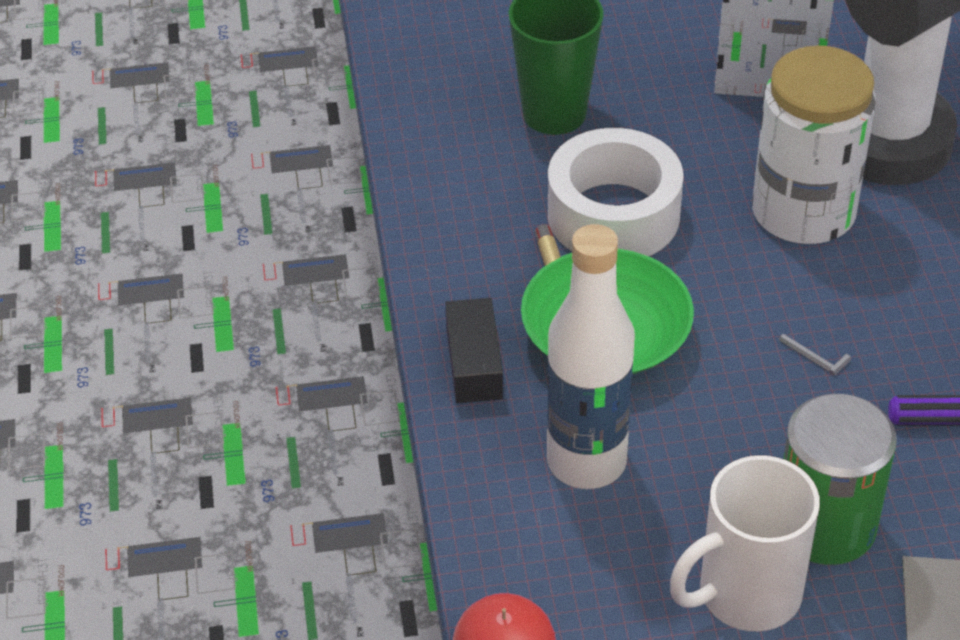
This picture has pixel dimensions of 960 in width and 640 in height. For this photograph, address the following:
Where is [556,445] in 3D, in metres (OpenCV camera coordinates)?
(0.056, 0.092, 1.456)

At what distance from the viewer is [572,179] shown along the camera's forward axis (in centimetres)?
166.0

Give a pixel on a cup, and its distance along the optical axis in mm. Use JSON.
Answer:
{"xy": [555, 64], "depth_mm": 1666}

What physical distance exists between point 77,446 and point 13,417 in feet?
0.310

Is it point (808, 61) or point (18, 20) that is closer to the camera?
point (808, 61)

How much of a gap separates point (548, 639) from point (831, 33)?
73.9 centimetres

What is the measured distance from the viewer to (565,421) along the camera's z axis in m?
1.427

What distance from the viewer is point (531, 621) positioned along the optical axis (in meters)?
1.326

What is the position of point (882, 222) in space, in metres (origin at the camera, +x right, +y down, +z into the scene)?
(0.335, -0.081, 1.658)

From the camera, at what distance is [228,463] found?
2.332 m

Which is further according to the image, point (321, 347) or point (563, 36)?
point (321, 347)

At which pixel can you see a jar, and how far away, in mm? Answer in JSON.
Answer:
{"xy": [813, 144], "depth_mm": 1555}

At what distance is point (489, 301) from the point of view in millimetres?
1560

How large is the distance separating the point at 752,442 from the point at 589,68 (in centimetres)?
37.6

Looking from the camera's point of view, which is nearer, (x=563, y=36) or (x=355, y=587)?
(x=563, y=36)

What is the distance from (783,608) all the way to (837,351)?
0.870ft

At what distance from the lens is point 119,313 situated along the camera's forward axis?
8.190ft

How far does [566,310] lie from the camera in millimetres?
1368

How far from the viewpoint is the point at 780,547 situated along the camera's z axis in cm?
131.7
